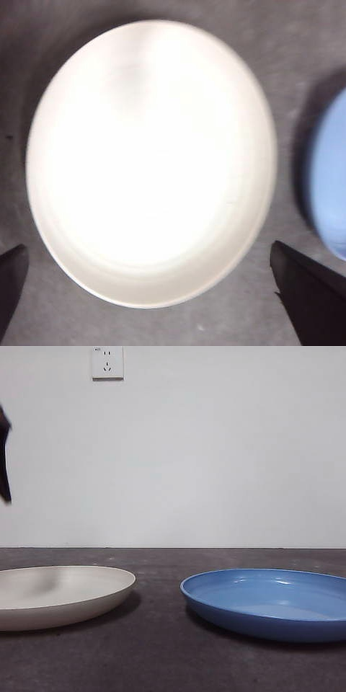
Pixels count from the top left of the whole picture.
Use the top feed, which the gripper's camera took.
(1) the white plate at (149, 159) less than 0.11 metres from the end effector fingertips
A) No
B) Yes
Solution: A)
